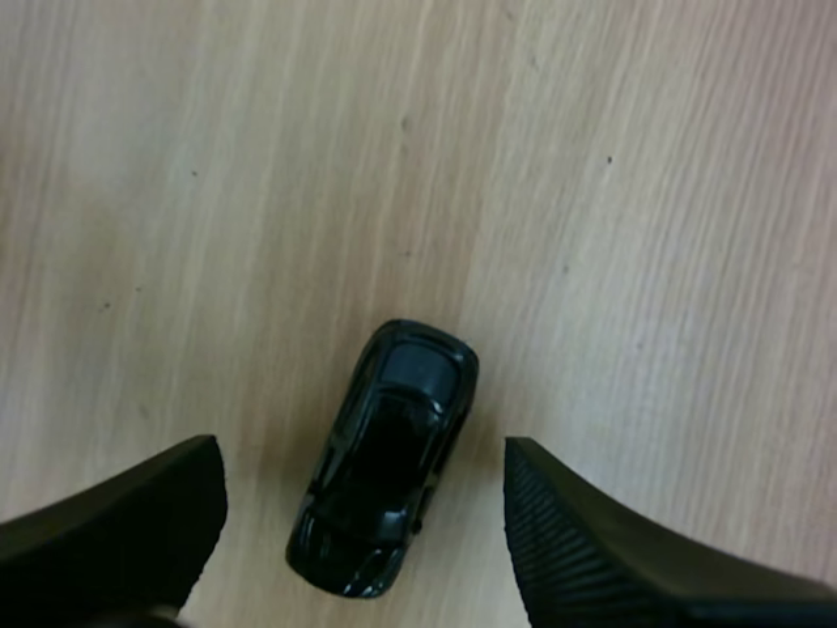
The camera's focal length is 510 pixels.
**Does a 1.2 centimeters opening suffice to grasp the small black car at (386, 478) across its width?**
No

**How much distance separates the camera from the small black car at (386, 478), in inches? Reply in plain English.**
Looking through the camera, the small black car at (386, 478) is about 4.4 inches away.

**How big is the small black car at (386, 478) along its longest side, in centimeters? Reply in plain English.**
Lengthwise, the small black car at (386, 478) comes in at around 6.7 centimeters.

